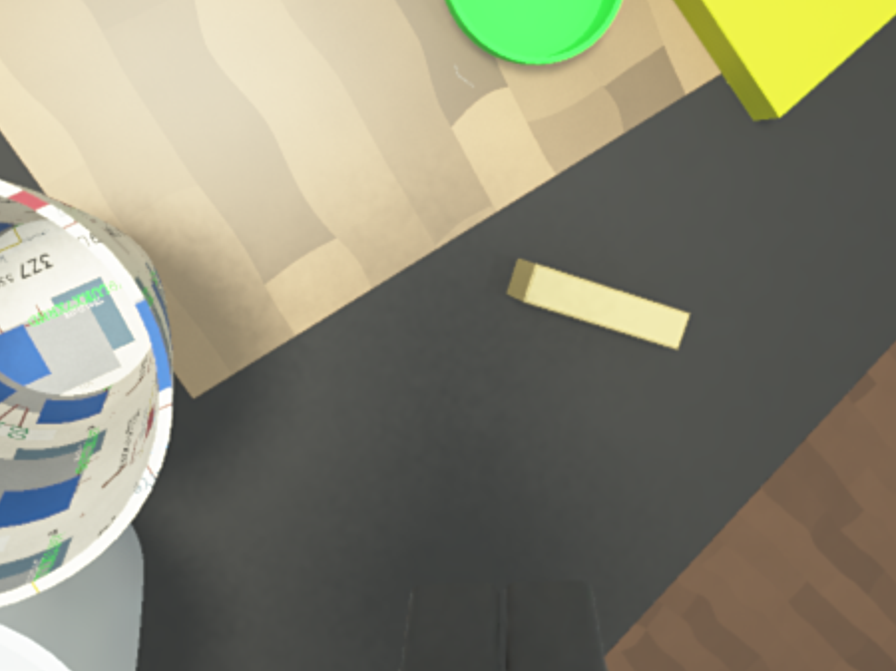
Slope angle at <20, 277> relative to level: 0°
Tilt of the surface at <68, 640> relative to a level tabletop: 89°
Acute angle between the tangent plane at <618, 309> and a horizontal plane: 0°
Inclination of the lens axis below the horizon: 76°
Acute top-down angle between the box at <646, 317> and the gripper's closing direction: 20°
